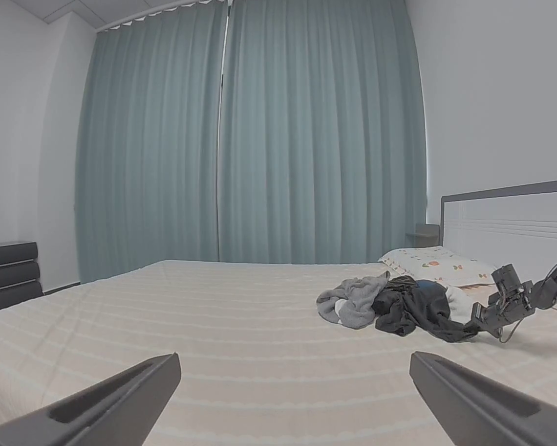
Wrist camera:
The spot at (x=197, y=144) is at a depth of 6.7 ft.
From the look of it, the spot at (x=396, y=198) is 6.2 ft from the camera.
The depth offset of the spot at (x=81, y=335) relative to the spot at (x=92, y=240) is -5.5 ft.
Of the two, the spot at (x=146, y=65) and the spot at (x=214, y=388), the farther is the spot at (x=146, y=65).
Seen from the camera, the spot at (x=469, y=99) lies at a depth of 3.8 ft.
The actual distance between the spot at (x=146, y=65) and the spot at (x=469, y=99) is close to 8.9 ft.
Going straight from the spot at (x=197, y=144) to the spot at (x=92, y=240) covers 4.8 ft.
